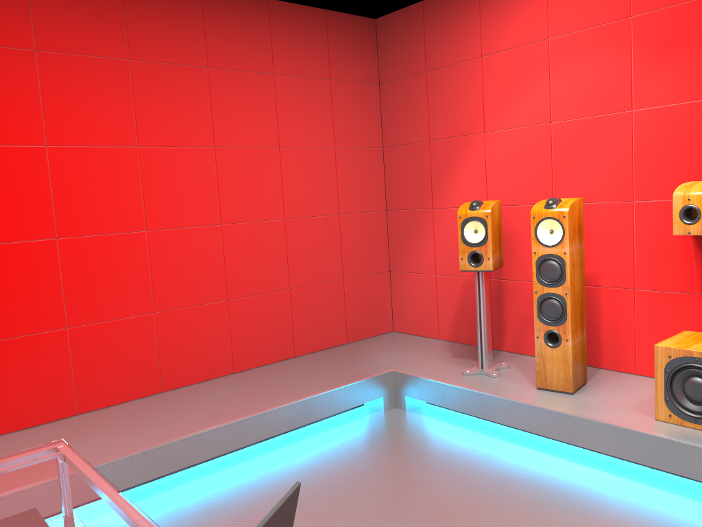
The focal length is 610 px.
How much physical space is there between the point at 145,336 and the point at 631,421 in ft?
8.85

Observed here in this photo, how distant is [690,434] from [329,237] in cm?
269

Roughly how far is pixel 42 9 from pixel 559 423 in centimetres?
344

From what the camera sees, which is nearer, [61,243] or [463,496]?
[463,496]

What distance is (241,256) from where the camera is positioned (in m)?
4.08

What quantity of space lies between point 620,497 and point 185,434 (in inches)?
80.8

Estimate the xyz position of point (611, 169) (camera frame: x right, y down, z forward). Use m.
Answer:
(1.49, -0.54, 3.48)

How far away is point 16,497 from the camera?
150 cm

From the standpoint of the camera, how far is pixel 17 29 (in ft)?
10.4

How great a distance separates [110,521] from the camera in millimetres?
1351

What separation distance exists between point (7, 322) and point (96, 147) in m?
1.06

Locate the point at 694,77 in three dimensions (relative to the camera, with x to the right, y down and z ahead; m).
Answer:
(1.75, -0.95, 3.10)

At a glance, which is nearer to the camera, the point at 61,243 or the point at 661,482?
the point at 661,482

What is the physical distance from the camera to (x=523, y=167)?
154 inches

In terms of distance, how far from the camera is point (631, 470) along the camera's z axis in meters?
2.89

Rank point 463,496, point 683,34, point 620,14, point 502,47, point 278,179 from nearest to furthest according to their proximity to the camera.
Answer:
point 463,496, point 683,34, point 620,14, point 502,47, point 278,179

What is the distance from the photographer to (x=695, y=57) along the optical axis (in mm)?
3089

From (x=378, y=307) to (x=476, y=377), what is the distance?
4.61ft

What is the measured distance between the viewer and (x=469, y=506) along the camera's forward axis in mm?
2662

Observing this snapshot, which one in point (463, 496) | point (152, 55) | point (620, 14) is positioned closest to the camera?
point (463, 496)

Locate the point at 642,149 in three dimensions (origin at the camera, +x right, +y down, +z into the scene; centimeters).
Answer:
(160, -62, 334)

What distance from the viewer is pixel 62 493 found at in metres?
1.51

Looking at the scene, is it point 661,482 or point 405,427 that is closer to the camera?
point 661,482
